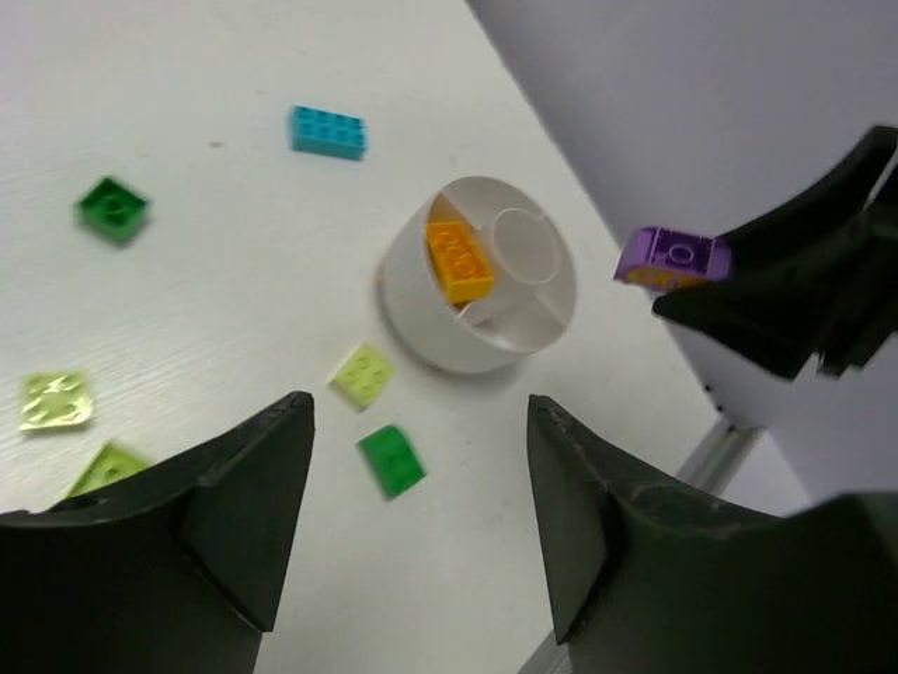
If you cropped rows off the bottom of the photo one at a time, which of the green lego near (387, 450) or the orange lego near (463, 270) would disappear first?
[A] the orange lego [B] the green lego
B
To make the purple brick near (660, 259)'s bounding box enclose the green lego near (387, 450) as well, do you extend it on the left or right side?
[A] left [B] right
A
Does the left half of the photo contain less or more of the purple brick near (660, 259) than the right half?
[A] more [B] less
B
